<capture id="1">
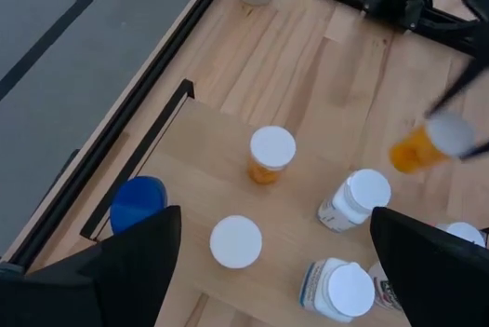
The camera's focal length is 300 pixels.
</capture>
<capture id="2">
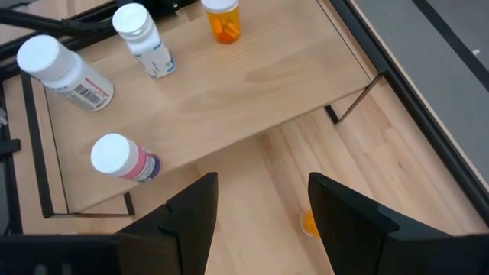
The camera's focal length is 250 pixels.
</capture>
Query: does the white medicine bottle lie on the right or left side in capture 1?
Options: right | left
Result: right
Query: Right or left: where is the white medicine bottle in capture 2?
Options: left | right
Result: left
